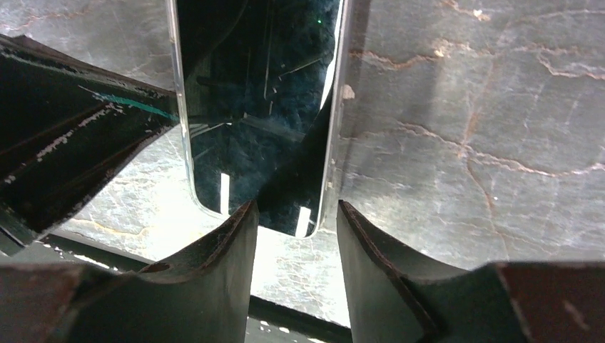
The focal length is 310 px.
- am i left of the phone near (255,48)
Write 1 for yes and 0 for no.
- 0
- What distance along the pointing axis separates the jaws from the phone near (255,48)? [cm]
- 3.7 cm
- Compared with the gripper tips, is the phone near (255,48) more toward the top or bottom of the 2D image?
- top
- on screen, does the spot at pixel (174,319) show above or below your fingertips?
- below
